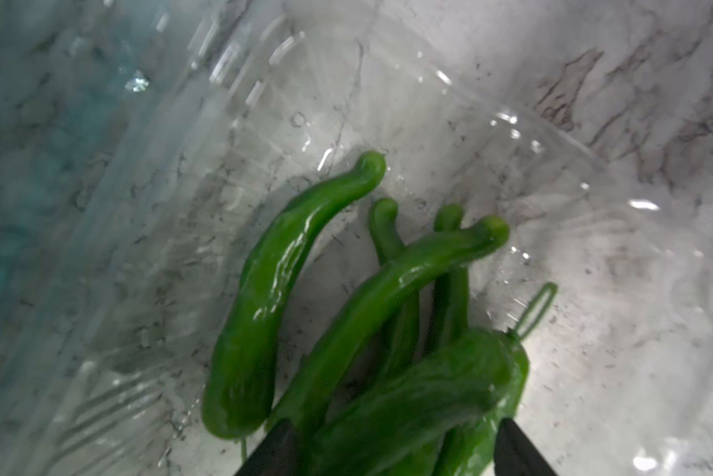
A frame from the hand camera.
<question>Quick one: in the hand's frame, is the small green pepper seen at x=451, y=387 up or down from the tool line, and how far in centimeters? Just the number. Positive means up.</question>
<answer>+1.2</answer>
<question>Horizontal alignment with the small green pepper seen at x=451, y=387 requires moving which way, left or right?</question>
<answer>right</answer>
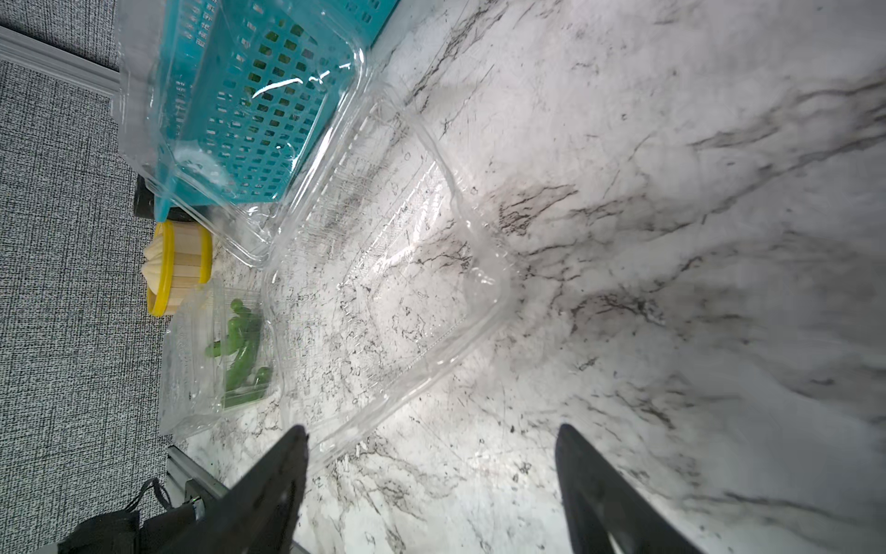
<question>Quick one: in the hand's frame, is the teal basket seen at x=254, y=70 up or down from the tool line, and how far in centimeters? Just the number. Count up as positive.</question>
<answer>+10.7</answer>
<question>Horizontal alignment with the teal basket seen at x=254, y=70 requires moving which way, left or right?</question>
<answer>left</answer>
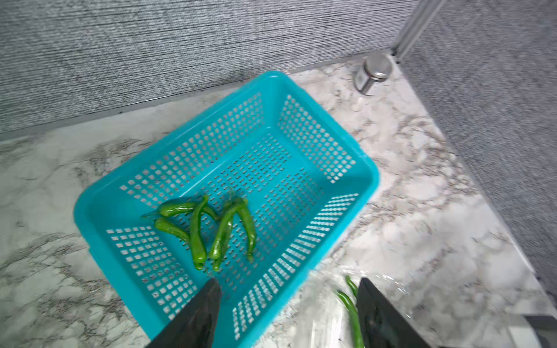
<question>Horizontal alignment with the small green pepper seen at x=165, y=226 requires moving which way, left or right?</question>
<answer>left</answer>
